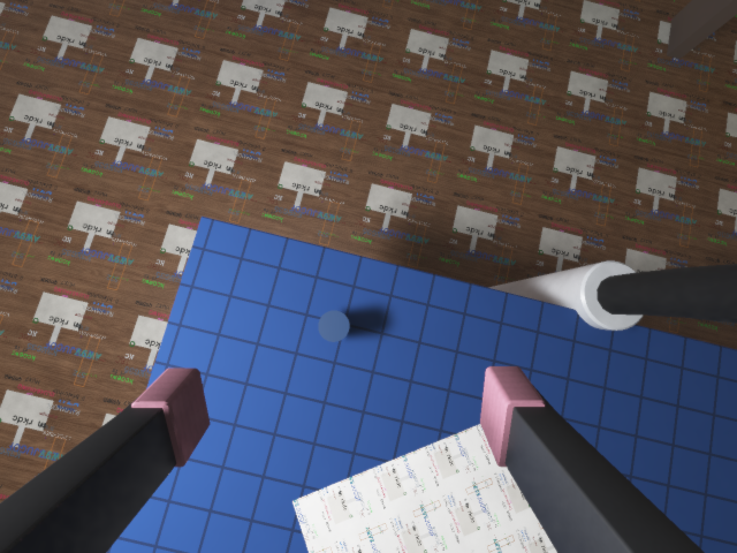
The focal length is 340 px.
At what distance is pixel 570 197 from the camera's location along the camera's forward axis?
1219 millimetres

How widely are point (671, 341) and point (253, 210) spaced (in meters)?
1.107

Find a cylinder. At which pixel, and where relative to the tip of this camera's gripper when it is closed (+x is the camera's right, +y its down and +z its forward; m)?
(333, 326), offset (-0.031, 0.018, 0.272)

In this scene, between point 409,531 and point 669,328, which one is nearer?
point 409,531

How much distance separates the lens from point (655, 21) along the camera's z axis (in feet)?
4.351

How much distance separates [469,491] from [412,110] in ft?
3.902

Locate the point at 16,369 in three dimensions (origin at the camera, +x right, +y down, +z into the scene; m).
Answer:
(-1.097, 0.289, 1.058)

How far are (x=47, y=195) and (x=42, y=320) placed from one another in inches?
16.33

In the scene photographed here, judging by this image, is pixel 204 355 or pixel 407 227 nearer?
pixel 204 355

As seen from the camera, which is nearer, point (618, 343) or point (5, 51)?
point (618, 343)

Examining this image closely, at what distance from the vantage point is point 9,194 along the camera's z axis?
1.122 meters

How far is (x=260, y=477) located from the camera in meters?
0.407

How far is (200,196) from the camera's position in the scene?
1.153 metres

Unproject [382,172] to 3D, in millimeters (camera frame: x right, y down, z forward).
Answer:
(51, -367, 1196)

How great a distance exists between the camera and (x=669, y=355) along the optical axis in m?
0.450

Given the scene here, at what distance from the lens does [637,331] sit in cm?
45.2

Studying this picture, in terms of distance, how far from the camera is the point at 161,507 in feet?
1.305

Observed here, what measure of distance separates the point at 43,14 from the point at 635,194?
2.216 metres
